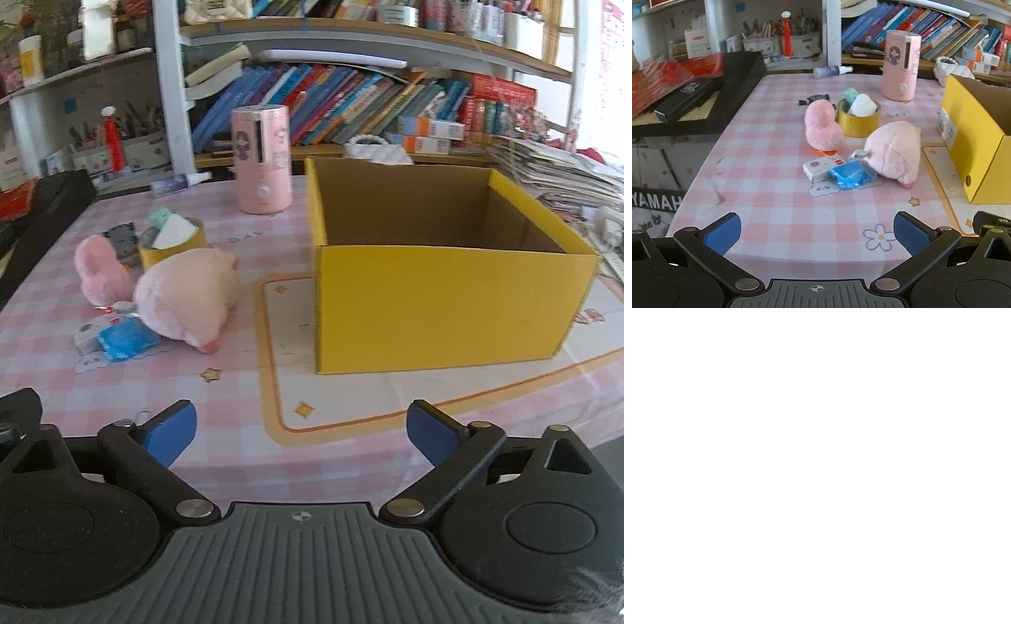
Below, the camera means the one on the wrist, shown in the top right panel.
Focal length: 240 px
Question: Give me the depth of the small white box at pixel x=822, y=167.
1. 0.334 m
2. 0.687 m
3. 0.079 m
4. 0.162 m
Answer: 1.

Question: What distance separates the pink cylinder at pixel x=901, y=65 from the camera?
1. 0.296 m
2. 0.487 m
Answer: 2.

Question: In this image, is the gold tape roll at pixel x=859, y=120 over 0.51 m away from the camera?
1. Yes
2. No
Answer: 2.

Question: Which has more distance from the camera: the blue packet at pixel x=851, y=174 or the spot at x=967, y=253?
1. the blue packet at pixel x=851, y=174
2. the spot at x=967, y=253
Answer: 1.

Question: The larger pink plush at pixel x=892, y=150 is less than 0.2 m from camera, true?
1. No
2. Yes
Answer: 1.

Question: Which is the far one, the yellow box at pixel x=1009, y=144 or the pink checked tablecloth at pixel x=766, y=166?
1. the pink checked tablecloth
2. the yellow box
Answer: 1.

